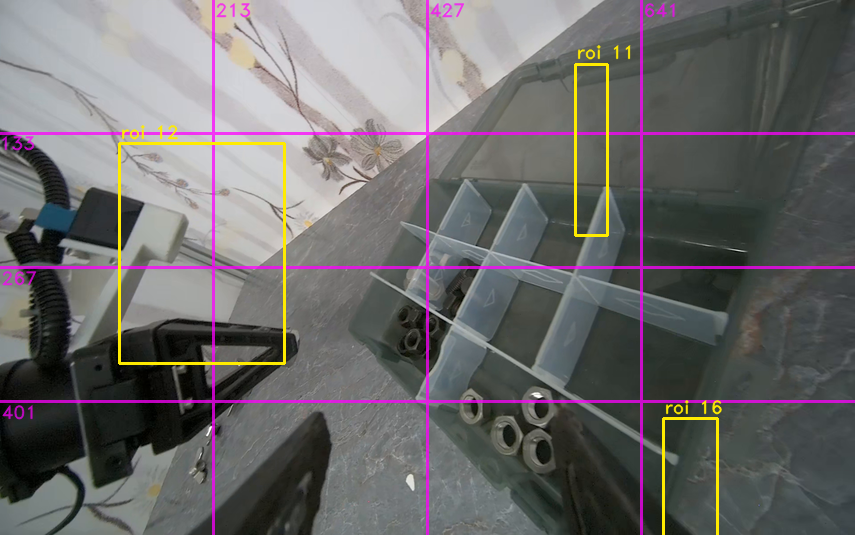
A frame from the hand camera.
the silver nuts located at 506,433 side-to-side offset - 5.3 cm right
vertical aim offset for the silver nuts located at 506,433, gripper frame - 12.5 cm down
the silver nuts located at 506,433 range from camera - 22.6 cm
